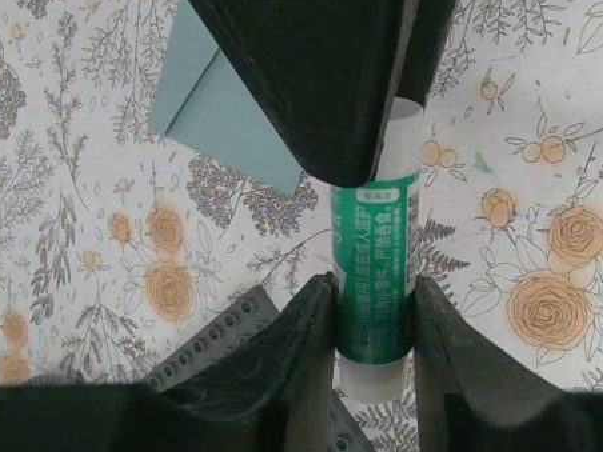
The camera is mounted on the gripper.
Query: Is the green glue stick less than 8 cm from the gripper's fingertips? Reply YES or NO.
Result: YES.
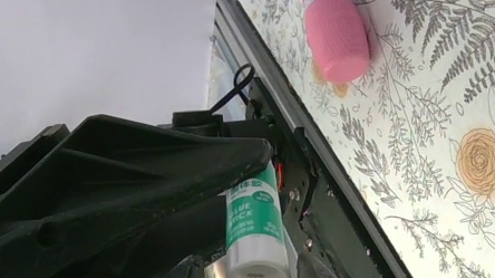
Query: Is the pink cylinder less than 10 cm from the gripper's fingertips? Reply YES or NO.
Result: NO.
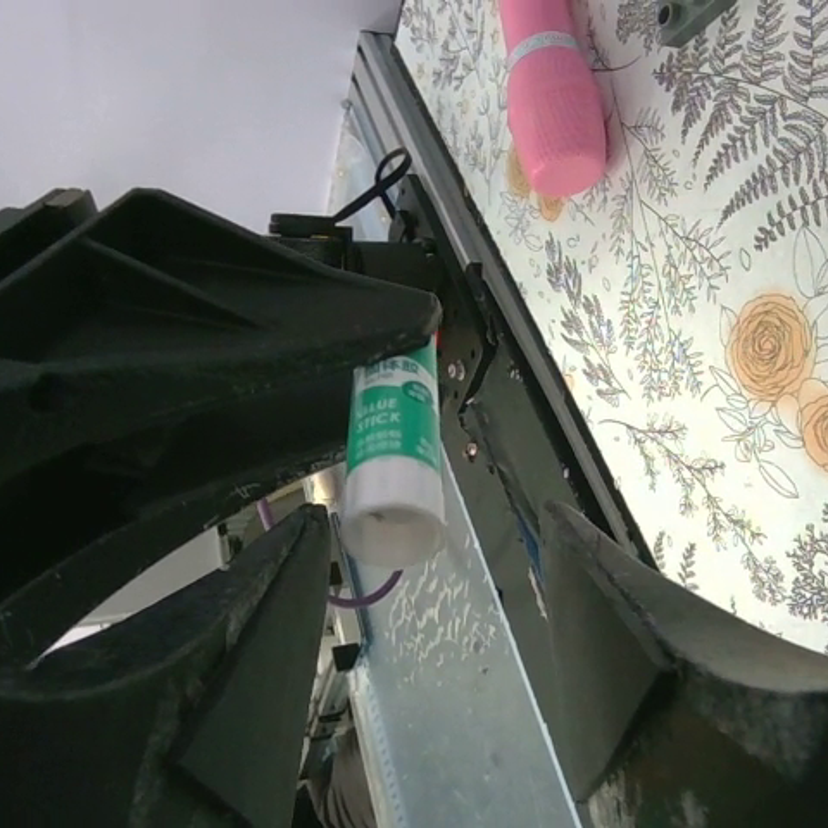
Query: Is the pink cylinder less than 50 cm from the gripper's fingertips? Reply YES or NO.
Result: YES.
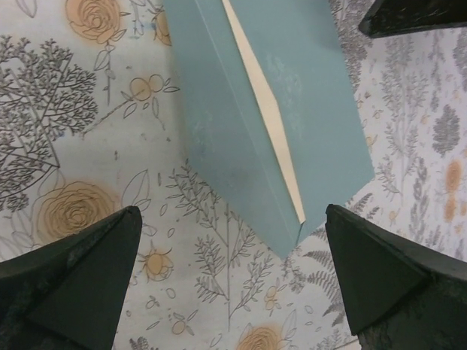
Query: Is the envelope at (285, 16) less than 6.5 cm from the gripper's fingertips? Reply YES or NO.
Result: NO.
